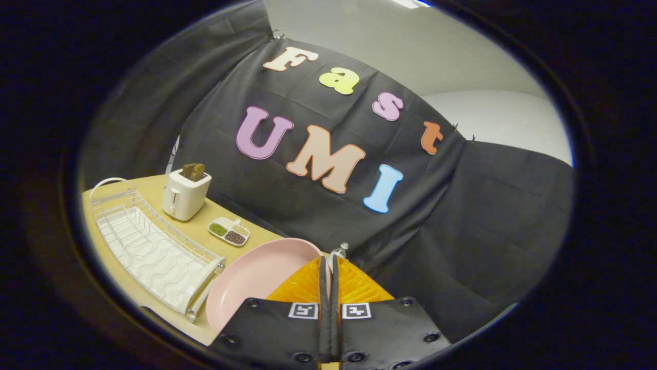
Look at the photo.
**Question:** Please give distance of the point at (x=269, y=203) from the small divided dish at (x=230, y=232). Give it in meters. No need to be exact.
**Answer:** 0.33 m

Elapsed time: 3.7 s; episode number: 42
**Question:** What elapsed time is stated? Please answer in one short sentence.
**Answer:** The stated elapsed time is 3.7 s.

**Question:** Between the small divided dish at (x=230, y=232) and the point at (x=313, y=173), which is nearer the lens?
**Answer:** The small divided dish at (x=230, y=232)

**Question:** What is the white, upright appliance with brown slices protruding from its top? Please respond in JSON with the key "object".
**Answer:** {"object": "toaster"}

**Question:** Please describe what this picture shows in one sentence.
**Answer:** A fisheye view from a gripper shows a table with a white toaster, a white rack, a small divided dish and a pink round pan or bowl, in front of a black cloth bearing colourful letters that read "Fast UMI".

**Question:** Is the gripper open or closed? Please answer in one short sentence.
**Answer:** The gripper appears to be closed.

